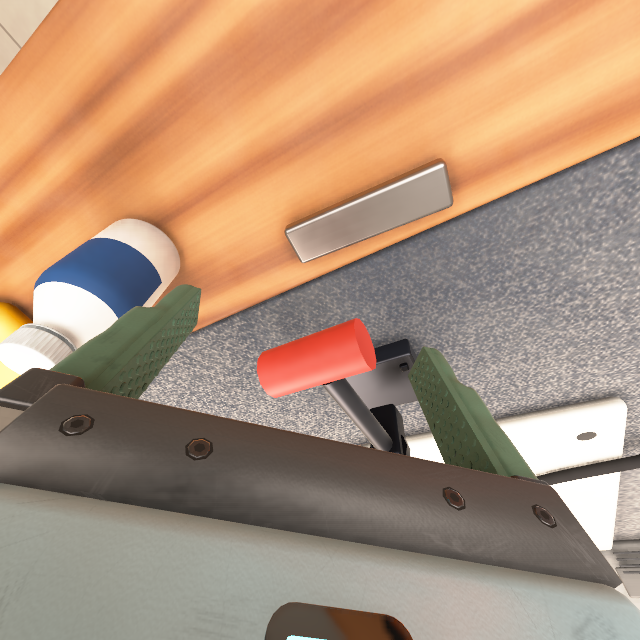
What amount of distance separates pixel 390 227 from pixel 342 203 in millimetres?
42

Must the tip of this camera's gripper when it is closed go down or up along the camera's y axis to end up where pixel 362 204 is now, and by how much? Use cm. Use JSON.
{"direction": "up", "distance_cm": 9.5}

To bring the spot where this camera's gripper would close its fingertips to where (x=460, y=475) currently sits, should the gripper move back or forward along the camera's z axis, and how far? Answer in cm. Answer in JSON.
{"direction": "back", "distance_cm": 8.6}

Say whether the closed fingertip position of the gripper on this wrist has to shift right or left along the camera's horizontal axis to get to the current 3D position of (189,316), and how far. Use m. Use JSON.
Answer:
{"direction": "left", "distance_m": 0.053}

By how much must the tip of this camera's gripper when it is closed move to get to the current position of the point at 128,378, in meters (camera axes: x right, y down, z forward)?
(-0.052, 0.010, -0.063)

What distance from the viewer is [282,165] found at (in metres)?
0.229

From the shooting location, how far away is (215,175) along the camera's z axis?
0.779 feet

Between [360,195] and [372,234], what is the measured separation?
1.24 inches

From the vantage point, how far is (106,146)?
0.230 meters

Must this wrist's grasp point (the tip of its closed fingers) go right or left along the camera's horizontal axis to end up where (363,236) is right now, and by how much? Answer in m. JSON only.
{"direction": "right", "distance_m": 0.039}

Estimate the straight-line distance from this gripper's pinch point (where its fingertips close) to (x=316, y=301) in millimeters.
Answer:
160

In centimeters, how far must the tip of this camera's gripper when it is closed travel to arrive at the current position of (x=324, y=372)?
6.2

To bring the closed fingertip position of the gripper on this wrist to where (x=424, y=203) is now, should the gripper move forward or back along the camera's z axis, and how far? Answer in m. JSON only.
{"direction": "forward", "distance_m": 0.073}

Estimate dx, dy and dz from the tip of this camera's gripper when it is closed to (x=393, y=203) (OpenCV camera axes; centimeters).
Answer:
(5.9, -9.5, 7.5)

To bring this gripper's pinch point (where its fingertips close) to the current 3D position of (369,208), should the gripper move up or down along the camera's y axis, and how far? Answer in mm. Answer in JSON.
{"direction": "up", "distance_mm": 92}

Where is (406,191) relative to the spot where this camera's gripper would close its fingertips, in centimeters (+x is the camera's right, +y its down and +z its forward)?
(6.7, -10.1, 6.9)

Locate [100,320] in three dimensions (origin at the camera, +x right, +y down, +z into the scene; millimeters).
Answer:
(-148, 0, 205)

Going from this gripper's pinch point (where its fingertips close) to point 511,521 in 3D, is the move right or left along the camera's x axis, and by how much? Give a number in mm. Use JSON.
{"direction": "right", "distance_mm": 42}

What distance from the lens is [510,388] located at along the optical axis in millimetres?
376

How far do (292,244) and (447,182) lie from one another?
0.125 m
